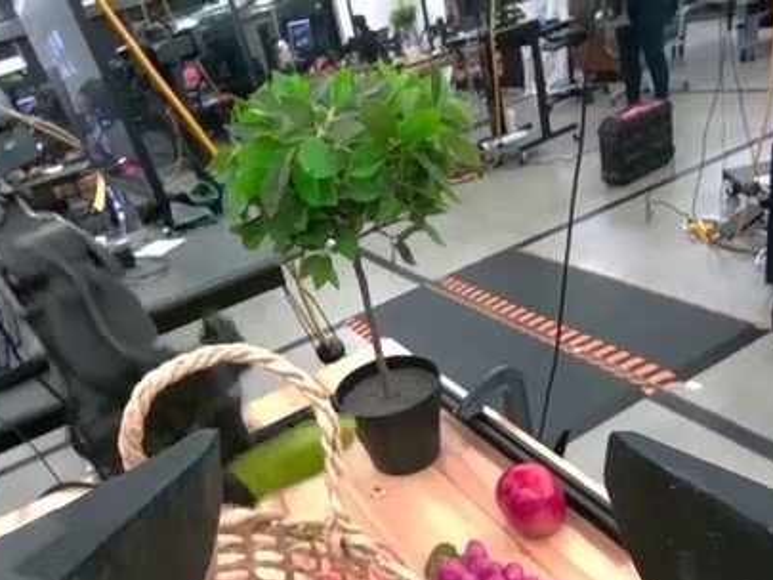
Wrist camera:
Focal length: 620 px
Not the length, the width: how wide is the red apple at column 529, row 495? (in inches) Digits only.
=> 2.3
